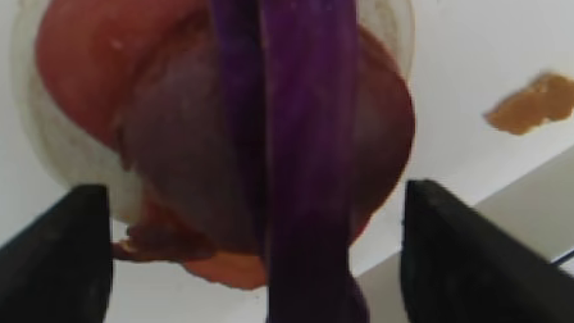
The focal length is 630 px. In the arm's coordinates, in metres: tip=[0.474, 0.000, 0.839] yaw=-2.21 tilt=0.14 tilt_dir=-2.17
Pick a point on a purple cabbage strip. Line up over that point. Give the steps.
Purple cabbage strip: at (296, 163)
Going straight down, the gripper lands at: (259, 228)
Gap right in the picture ≈ 0.004 m
Gap up in the picture ≈ 0.019 m
Picture right, in the arm's axes = (cos(yaw), sin(yaw)) = (cos(-2.21), sin(-2.21)) = (-0.597, -0.803)
Picture up, in the arm's axes = (-sin(yaw), cos(yaw)) = (0.803, -0.597)
Move = gap right * picture right + gap up * picture up = 0.004 * (-0.597, -0.803) + 0.019 * (0.803, -0.597) = (0.013, -0.015) m
Target = tip + move = (0.474, 0.000) + (0.013, -0.015) = (0.487, -0.015) m
Distance to move = sqrt(0.013^2 + (-0.015)^2) = 0.01985 m
Lined up before the move (within 0.02 m)? 0.01985 < 0.02, so yes
